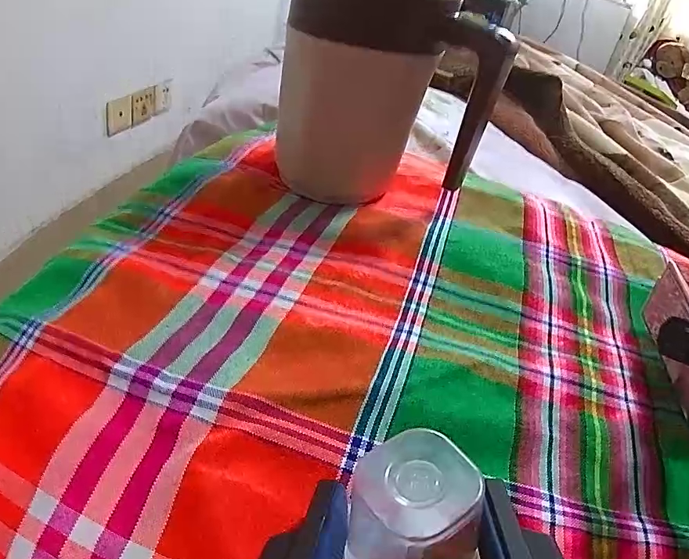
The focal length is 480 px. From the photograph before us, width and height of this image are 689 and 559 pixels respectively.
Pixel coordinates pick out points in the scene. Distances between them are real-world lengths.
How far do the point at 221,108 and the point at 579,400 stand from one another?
495mm

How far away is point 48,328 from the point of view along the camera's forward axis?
160 millimetres

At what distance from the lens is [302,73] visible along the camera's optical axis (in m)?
0.222

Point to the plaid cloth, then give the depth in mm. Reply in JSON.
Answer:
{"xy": [170, 368], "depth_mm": 152}

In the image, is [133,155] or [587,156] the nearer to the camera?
[587,156]

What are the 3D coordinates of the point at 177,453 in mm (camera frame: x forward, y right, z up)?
(127, -50, -48)

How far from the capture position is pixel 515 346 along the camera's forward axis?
0.186 meters

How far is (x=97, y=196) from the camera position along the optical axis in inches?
43.33

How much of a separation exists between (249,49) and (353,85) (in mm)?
1442

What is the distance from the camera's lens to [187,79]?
1.253 m

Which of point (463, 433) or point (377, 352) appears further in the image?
point (377, 352)

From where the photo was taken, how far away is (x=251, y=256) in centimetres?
20.9

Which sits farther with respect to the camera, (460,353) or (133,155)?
(133,155)

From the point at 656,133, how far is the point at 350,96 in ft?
3.417

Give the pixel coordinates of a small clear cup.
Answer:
(414, 528)

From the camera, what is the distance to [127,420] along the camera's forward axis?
0.133 metres

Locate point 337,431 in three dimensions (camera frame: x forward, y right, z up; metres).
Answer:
(0.140, -0.003, -0.045)

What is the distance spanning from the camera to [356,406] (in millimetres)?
148

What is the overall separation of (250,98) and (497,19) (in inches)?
72.53
